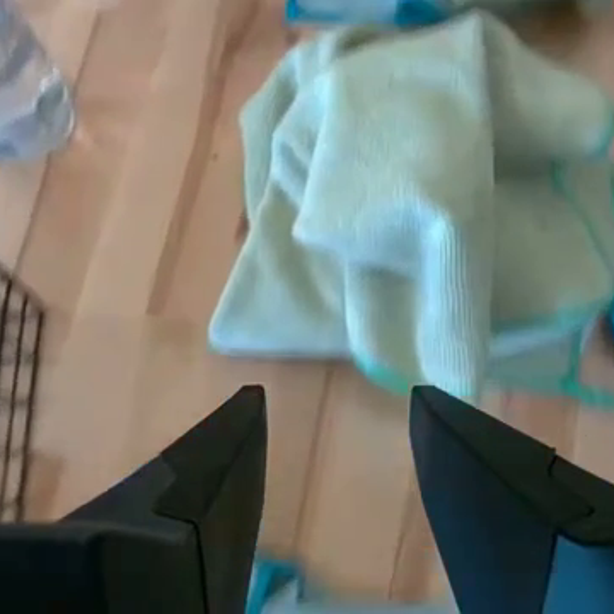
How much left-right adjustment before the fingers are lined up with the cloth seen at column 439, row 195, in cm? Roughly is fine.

right: 5 cm

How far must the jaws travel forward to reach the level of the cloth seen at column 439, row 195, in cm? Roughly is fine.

approx. 13 cm

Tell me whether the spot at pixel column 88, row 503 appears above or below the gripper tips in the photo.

below

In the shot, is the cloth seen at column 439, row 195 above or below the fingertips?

above

